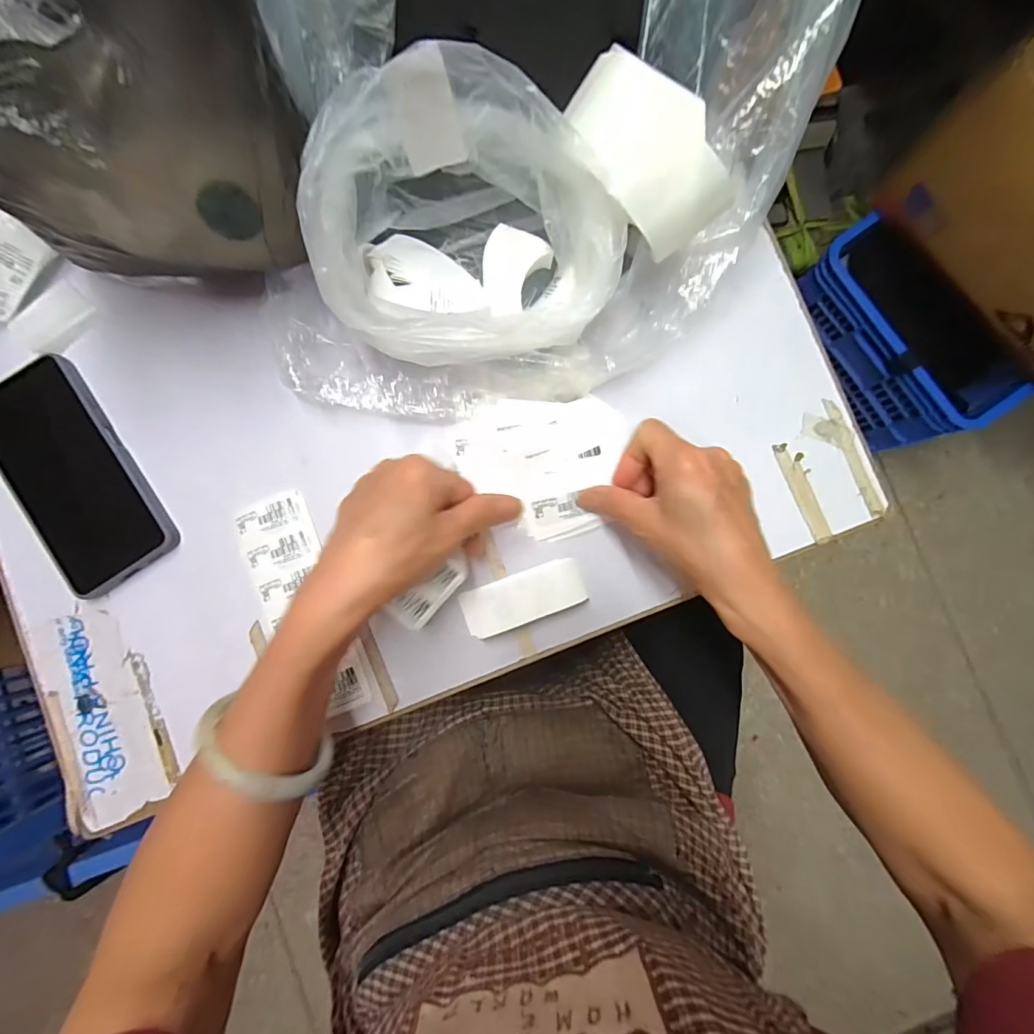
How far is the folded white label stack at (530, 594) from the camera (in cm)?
32.2
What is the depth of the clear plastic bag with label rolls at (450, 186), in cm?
26.5
